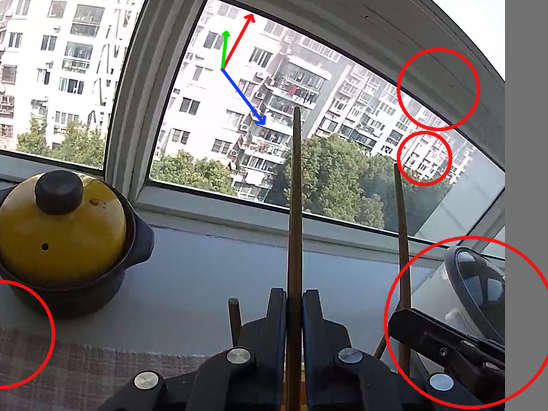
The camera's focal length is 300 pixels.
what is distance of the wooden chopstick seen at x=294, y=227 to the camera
Approximately 0.141 m.
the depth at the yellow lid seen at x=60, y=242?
Estimated at 0.215 m.
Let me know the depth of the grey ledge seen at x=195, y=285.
Estimated at 0.359 m.
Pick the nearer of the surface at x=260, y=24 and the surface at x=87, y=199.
The surface at x=87, y=199, I think.
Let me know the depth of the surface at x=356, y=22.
Roughly 0.280 m.
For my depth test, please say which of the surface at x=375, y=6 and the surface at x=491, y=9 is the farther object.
The surface at x=491, y=9 is further away.
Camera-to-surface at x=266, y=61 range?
The camera is 0.362 m from the surface at x=266, y=61.
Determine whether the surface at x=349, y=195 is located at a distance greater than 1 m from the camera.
Nope
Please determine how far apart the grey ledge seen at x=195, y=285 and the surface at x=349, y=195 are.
Close to 0.333 m.
